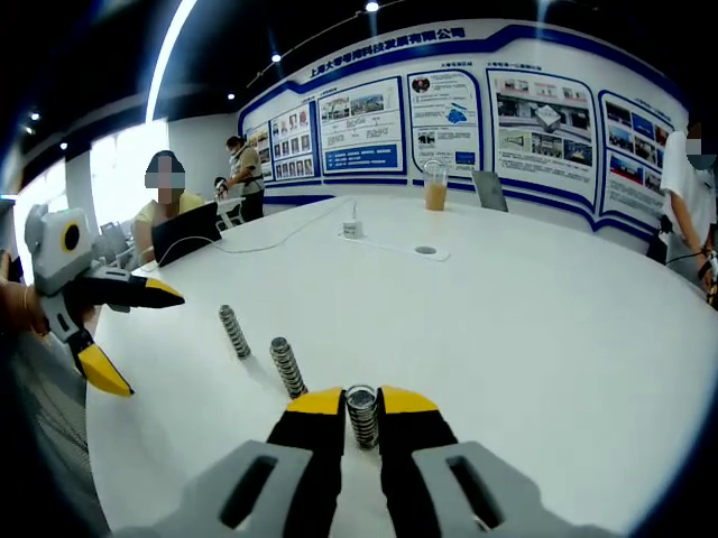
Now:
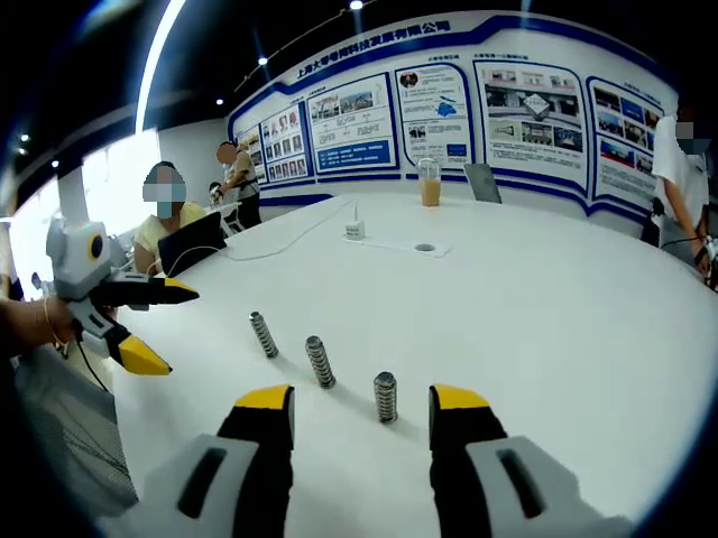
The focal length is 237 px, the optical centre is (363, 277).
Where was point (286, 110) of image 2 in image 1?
[297, 109]
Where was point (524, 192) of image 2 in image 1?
[531, 204]
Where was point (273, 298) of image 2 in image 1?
[256, 293]
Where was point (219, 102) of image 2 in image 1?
[230, 97]
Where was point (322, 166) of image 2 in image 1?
[329, 167]
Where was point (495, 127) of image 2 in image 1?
[505, 136]
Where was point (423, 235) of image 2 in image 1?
[424, 238]
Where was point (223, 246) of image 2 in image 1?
[218, 237]
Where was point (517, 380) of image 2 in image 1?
[520, 404]
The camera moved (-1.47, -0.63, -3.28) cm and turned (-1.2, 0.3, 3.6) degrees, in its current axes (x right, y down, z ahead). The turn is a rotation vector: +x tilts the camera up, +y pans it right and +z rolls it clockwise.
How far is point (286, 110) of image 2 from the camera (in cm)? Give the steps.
In image 1: (297, 109)
Lens distortion: too large to triangulate
Depth ≈ 254.2 cm
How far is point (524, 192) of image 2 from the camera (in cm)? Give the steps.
In image 1: (531, 204)
Lens distortion: too large to triangulate
Depth ≈ 155.9 cm
